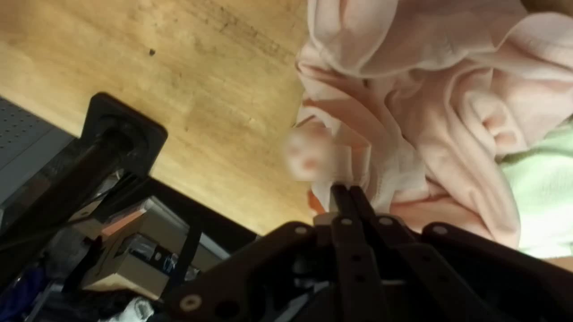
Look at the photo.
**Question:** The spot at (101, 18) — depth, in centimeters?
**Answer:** 26.4 centimeters

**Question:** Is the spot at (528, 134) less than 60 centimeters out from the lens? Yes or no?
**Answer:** yes

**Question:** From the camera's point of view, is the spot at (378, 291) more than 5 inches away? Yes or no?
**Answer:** no

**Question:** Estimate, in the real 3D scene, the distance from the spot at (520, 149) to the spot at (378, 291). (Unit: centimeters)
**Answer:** 22.0 centimeters

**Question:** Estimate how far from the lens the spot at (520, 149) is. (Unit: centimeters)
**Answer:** 24.1 centimeters

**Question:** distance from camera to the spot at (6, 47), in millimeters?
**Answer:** 297 millimeters

